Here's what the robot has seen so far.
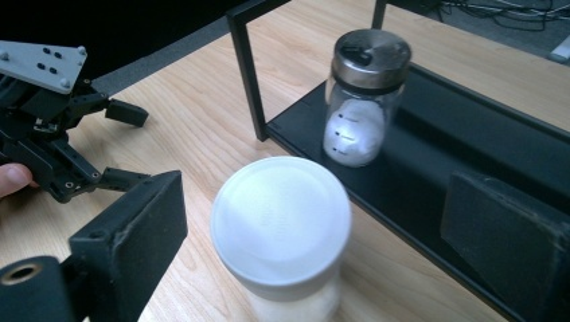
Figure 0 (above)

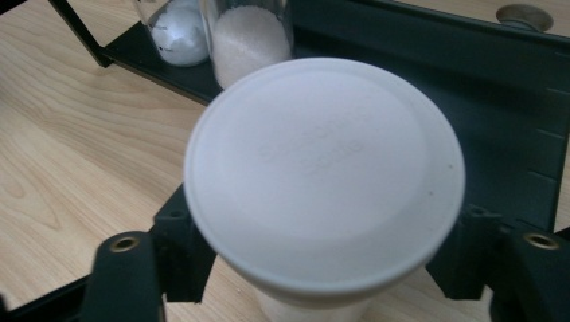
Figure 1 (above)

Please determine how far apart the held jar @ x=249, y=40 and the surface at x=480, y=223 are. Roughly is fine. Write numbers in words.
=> One hundred sixty-four millimetres.
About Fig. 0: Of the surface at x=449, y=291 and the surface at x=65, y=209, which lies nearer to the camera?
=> The surface at x=449, y=291.
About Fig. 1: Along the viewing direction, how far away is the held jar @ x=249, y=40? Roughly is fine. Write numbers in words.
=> One hundred eighty-six millimetres.
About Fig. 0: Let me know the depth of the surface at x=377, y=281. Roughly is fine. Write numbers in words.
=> Two hundred twenty-four millimetres.
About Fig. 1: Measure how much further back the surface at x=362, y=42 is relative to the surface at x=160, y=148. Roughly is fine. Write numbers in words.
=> Thirty-six millimetres.
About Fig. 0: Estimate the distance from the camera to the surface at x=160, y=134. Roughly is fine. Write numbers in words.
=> Three hundred thirty-one millimetres.
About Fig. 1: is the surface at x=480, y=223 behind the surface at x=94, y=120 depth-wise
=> No.
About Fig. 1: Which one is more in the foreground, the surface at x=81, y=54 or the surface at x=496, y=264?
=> The surface at x=496, y=264.
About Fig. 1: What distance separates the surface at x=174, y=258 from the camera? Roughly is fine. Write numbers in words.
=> Seventy-one millimetres.
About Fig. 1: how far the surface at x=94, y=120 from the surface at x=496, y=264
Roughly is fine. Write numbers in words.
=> Two hundred ninety-two millimetres.
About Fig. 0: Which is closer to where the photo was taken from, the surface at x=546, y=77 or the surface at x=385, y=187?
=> The surface at x=385, y=187.
